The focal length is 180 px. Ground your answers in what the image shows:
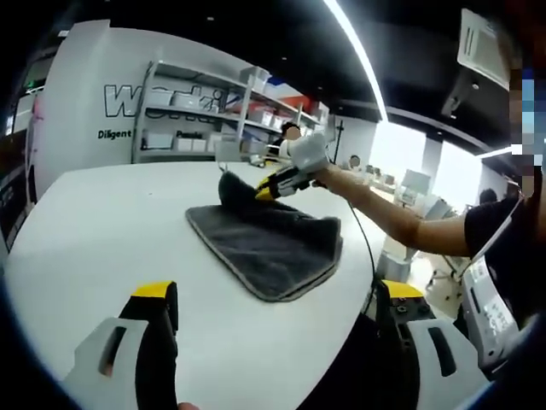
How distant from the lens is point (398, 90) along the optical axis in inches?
109.38

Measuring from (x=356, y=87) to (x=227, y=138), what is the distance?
132.61 inches

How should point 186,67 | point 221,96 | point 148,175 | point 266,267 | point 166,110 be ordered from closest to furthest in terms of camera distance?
point 266,267 → point 148,175 → point 186,67 → point 166,110 → point 221,96

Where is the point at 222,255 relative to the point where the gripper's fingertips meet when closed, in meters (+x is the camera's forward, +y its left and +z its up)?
(0.093, 0.065, -0.012)

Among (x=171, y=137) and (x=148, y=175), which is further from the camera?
(x=171, y=137)

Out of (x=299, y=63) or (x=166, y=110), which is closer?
(x=166, y=110)

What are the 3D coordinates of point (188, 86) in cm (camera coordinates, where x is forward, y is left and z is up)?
(229.2, 146.9, 200.9)

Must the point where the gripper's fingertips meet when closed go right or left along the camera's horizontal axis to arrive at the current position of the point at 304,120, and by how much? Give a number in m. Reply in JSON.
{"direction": "right", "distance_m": 0.776}

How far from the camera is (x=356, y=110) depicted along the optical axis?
4.664m

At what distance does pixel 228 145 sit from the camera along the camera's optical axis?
82.80 inches

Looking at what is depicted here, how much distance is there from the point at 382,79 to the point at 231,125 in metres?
3.416

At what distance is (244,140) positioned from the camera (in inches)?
136.23

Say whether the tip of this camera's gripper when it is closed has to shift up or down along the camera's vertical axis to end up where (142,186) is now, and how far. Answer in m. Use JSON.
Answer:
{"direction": "up", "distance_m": 0.104}

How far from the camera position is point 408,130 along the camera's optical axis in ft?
12.571

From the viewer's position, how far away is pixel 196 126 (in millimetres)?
2733

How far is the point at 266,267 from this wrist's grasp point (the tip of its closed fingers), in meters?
0.095

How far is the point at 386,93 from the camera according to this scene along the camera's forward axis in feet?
10.543

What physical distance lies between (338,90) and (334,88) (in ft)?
0.428

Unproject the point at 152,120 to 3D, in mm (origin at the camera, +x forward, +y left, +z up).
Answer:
(2075, 1892, 1311)

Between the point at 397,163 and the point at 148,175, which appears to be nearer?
the point at 148,175

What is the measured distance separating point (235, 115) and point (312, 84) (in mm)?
2376

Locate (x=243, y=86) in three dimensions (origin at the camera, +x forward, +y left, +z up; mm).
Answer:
(2494, 528, 1978)

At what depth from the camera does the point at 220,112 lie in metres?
2.960

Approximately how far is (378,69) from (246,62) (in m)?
2.693

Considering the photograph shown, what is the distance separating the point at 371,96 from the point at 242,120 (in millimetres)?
3584

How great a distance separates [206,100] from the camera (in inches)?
105.54

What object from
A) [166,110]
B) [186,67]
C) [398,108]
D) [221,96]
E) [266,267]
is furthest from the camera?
[398,108]
